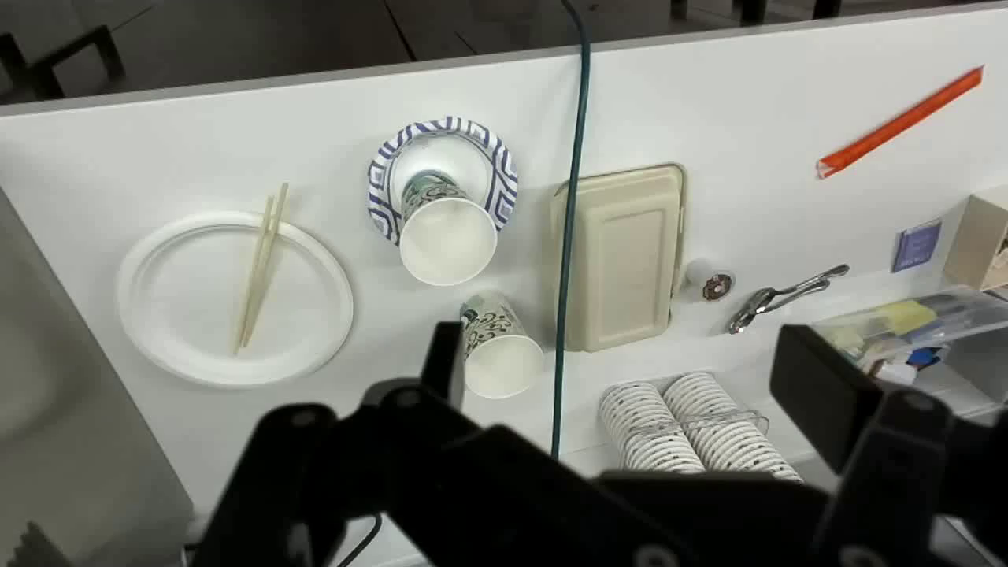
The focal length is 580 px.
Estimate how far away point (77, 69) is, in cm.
66.0
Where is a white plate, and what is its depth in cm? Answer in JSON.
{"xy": [157, 315], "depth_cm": 60.4}
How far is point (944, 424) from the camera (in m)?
0.11
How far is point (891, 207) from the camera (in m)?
0.77
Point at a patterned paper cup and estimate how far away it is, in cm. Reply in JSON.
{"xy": [502, 365], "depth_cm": 62.2}
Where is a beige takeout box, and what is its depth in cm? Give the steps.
Location: (628, 268)
Edge pixels: (621, 343), (630, 170)
Apparent span = sqrt((630 - 621)^2 + (343 - 170)^2) = 173 px
Physical span ≈ 20.4 cm
Distance from the camera = focal length * physical span / apparent span = 580 * 20.4 / 173 = 68.4 cm
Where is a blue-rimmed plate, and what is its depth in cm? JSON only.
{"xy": [379, 188], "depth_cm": 56.4}
